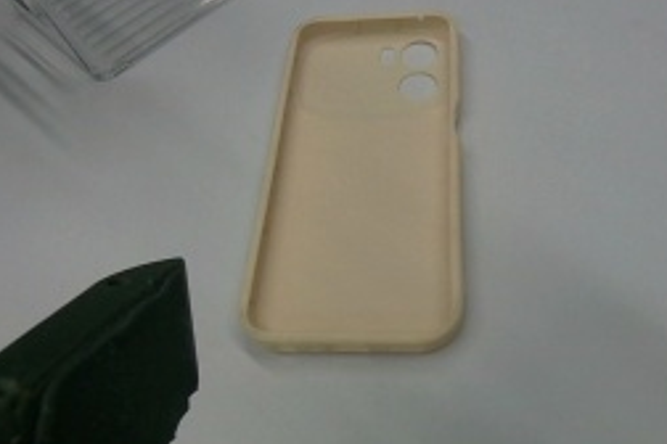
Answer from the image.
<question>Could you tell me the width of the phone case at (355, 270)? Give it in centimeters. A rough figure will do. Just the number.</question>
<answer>8</answer>
